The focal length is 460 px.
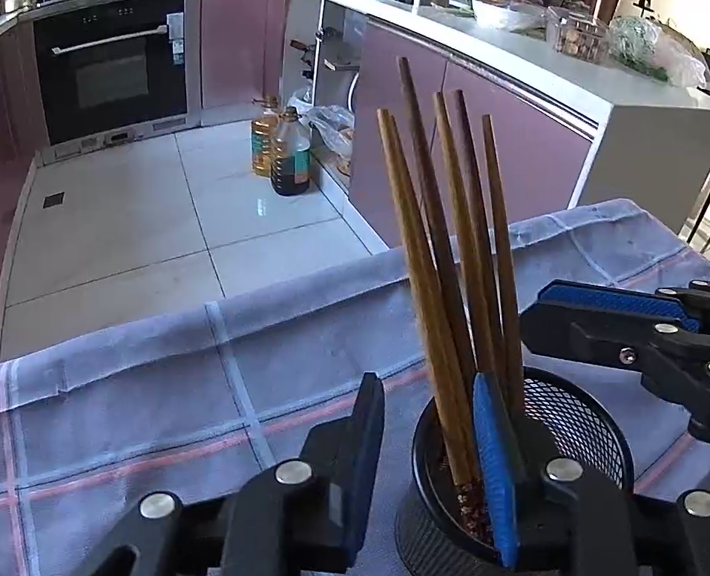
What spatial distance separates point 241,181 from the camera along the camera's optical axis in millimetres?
1803

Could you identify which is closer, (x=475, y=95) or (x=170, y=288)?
(x=475, y=95)

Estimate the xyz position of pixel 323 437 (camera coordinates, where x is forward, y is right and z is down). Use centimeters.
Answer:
(9.6, -0.7, 3.2)

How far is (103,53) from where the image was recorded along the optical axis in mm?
1648

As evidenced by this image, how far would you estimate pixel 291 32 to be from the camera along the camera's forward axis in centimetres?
170.7

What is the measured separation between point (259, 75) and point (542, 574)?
234.5 centimetres

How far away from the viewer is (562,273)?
0.372 metres

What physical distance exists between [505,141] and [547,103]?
0.129 metres

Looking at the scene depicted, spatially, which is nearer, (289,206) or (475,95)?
(475,95)

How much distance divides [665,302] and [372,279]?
0.227 metres

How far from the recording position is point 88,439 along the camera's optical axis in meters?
0.230

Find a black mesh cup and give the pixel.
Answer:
[559, 441]

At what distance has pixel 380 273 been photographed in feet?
1.121

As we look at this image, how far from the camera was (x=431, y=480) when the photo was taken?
0.480 ft

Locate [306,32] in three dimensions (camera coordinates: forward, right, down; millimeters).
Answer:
(1582, -220, -988)

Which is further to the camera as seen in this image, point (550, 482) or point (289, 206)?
point (289, 206)

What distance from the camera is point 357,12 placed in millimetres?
1223

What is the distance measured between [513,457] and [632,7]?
4.912 m
